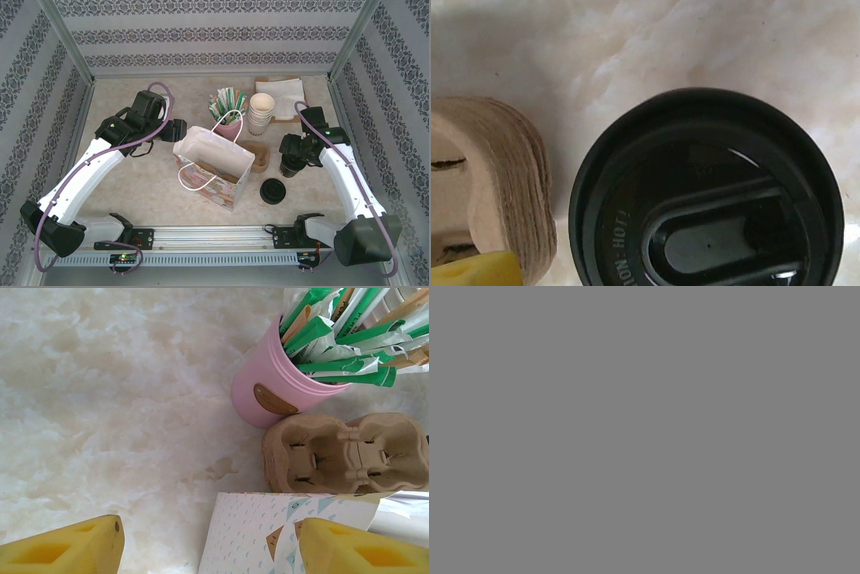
How far must I translate sideways so my jaws align with the carrier at (457, 177)? Roughly is fine.
Answer: left by 12 cm
how far is the hand from the coffee at (705, 243) at the finger tips
Roughly is fine.
Answer: 2 cm
remaining TCP advance to the carrier at (457, 177)? Roughly is fine.
Answer: 10 cm
